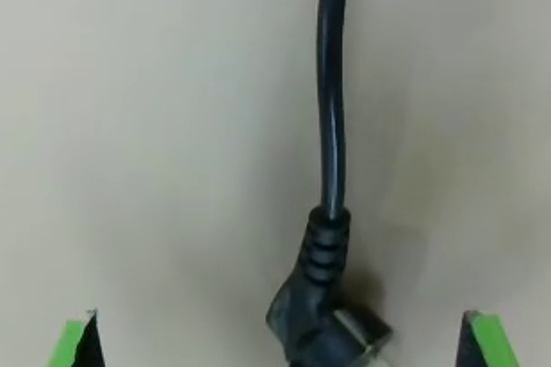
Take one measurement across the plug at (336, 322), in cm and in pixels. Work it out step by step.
Physical span ≈ 3.1 cm
Opposite edges: (280, 343), (371, 310)
Apparent span = √((371 − 280)² + (343 − 310)²) = 97 px
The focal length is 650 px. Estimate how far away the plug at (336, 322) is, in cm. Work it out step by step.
Distance from the camera = focal length × physical span ÷ apparent span = 650 × 3.1 ÷ 97 = 20.8 cm
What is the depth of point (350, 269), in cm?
21.9
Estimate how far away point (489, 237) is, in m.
0.21
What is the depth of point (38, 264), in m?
0.23
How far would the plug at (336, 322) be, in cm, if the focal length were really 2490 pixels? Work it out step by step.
Distance from the camera = focal length × physical span ÷ apparent span = 2490 × 3.1 ÷ 97 = 79.6 cm
